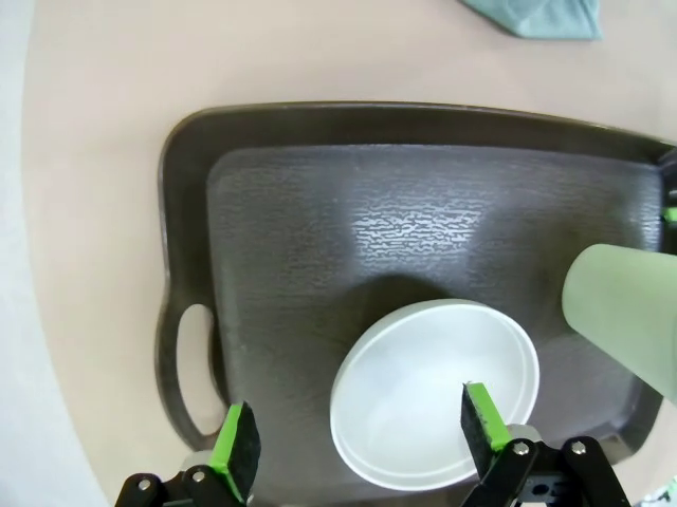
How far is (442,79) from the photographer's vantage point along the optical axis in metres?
0.20

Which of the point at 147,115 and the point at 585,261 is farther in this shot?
the point at 585,261

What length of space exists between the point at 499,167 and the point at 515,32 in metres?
0.10

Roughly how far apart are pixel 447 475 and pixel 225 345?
15.7cm

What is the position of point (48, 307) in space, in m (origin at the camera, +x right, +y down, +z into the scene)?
(-0.175, 0.029, 0.191)

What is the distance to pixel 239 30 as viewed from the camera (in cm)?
18.0

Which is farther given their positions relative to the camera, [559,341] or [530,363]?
[559,341]

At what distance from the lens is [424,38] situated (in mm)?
197

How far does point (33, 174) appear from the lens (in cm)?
17.3

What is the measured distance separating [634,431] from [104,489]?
19.69 inches

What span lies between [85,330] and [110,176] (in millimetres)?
94

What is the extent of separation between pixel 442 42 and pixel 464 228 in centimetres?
11.5

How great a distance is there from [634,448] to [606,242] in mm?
240

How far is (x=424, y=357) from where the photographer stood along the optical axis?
0.22 metres

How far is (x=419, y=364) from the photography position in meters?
0.22

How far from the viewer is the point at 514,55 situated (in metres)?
0.21

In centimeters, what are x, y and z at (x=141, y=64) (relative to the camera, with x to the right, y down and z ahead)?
(-10.5, -10.8, 17.4)

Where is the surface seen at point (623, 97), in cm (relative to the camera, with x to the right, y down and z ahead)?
(24.2, -13.6, 23.1)

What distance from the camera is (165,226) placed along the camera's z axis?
0.18m

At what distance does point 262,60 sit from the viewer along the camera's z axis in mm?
186

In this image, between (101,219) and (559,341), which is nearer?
(101,219)
